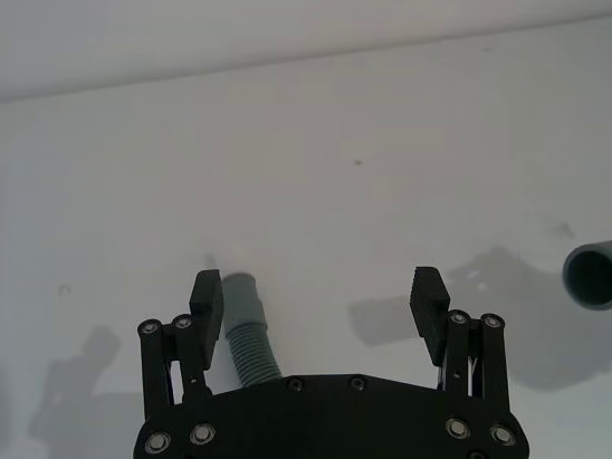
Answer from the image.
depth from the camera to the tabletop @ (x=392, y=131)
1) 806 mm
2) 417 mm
2
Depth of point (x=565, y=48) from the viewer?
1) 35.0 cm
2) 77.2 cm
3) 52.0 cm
3
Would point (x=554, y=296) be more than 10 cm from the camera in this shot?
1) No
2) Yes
2
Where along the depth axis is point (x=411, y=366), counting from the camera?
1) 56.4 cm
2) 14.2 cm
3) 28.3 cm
3
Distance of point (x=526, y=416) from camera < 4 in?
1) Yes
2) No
2
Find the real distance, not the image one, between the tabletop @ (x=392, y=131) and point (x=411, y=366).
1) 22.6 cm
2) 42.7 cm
1
